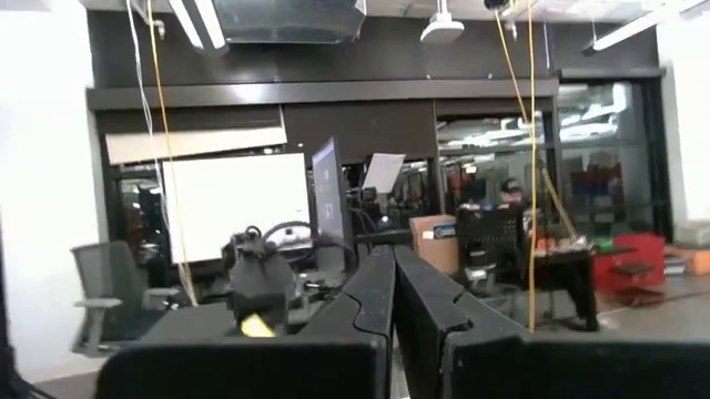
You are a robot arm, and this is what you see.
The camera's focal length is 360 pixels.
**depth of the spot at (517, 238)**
Close to 2387 millimeters.

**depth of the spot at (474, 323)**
Close to 62 millimeters.

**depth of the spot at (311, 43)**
Close to 3400 millimeters.

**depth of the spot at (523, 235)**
Close to 2399 millimeters.

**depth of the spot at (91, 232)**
Close to 3007 millimeters.

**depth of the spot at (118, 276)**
Close to 2522 millimeters.

